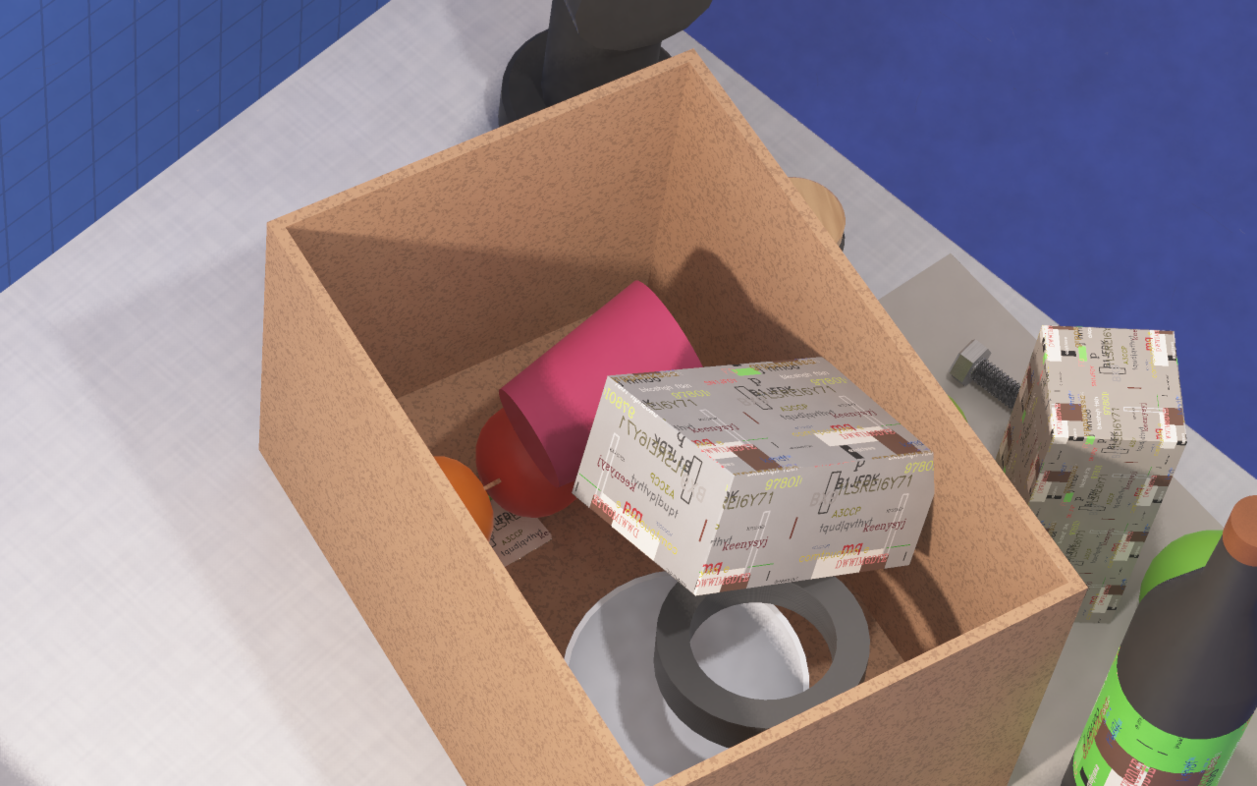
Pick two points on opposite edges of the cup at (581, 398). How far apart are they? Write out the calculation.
True span ~ 10.9 cm
Edges: (523, 445), (676, 323)
Span in the image = sqrt((676 - 523)**2 + (445 - 323)**2) = 196 px
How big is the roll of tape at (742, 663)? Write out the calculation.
True span ~ 11.0 cm
Edges: (654, 667), (868, 658)
Span in the image = sqrt((868 - 654)**2 + (667 - 658)**2) = 214 px
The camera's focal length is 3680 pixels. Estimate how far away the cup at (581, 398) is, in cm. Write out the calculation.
Distance = focal length * true span / span in the image = 3680 * 10.9 / 196 = 204.7 cm
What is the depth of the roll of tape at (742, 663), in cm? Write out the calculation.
Distance = focal length * true span / span in the image = 3680 * 11.0 / 214 = 189.2 cm
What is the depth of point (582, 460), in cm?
190.4
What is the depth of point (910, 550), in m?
1.944
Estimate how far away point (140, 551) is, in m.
2.044
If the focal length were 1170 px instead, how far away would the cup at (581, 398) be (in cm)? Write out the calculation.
Distance = focal length * true span / span in the image = 1170 * 10.9 / 196 = 65.1 cm
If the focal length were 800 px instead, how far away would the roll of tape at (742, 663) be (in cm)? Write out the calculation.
Distance = focal length * true span / span in the image = 800 * 11.0 / 214 = 41.1 cm
